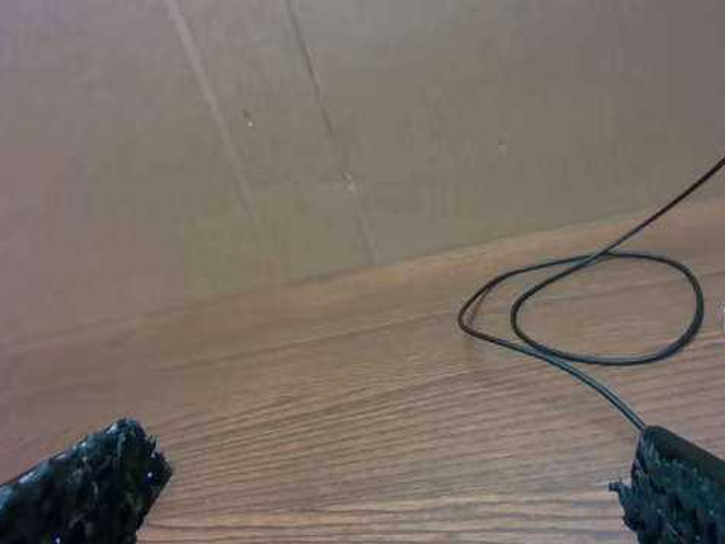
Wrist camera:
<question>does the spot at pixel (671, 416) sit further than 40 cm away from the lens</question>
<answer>no</answer>
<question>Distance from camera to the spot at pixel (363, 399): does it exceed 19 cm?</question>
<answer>yes</answer>
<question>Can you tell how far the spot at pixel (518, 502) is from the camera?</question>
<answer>28.1 cm</answer>
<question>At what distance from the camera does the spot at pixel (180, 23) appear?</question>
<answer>57.4 cm</answer>
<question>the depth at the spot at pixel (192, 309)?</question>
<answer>74.0 cm</answer>
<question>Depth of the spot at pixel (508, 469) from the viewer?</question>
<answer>30.4 cm</answer>
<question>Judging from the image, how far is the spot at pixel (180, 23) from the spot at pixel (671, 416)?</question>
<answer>61.9 cm</answer>
